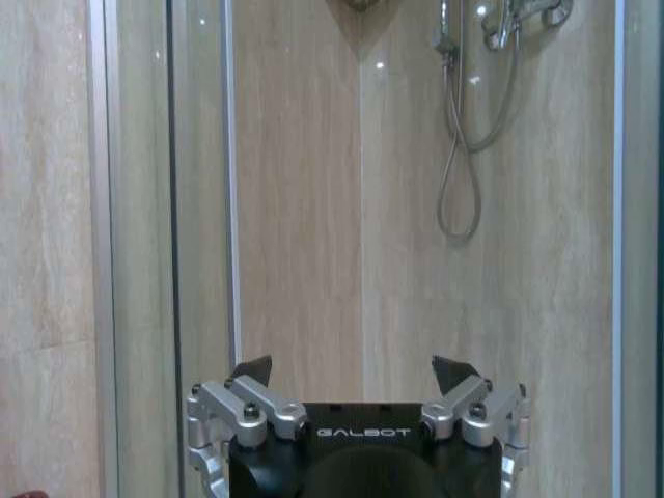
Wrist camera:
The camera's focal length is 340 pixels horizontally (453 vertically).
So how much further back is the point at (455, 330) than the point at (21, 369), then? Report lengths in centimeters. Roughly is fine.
39 centimeters.
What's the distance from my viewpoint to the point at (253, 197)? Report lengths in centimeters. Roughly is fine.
96 centimeters.
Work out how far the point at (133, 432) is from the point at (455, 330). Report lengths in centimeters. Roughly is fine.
86 centimeters.
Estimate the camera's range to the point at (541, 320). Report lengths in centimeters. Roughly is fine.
86 centimeters.
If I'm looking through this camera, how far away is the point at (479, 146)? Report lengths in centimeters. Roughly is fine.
96 centimeters.
